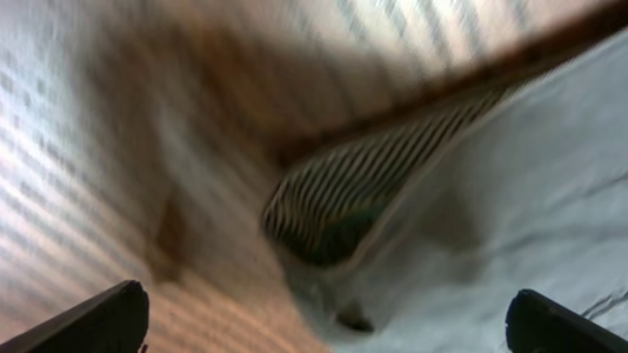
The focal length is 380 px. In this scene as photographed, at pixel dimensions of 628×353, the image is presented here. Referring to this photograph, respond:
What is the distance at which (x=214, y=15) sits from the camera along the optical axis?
70 mm

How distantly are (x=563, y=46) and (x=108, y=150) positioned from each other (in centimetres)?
10.1

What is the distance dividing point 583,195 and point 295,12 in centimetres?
9.3

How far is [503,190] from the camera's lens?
9.9 cm

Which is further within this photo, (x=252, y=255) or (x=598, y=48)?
(x=252, y=255)

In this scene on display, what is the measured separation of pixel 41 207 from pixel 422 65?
3.57 inches

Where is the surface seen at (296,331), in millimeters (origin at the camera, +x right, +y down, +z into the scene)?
(-6, 51, 127)

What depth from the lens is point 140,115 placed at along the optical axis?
0.259 feet

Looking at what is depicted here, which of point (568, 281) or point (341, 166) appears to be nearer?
point (341, 166)

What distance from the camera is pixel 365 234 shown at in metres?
0.104

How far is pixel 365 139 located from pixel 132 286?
0.065m

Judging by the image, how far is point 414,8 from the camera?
0.072m

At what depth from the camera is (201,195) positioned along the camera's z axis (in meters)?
0.092

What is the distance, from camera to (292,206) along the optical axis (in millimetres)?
96

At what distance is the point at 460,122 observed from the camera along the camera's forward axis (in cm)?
8.6

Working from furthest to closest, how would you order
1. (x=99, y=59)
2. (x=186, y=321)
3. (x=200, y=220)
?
(x=186, y=321) → (x=200, y=220) → (x=99, y=59)

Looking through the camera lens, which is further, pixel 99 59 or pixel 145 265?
pixel 145 265

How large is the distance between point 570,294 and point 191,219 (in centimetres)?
12.9

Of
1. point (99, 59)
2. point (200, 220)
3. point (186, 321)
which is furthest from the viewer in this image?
point (186, 321)

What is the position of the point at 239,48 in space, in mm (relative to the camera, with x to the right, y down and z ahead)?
(-14, -25, 74)

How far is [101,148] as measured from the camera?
8.2 centimetres

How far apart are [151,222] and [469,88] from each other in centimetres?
8.1

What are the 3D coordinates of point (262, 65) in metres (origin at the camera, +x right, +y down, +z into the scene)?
(-0.010, -0.022, 0.076)
